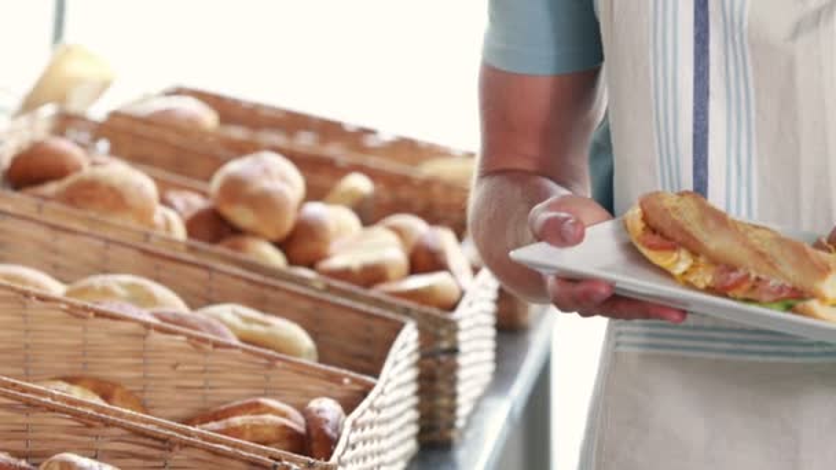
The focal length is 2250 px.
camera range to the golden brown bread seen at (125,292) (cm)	222
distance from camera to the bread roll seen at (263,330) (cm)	222
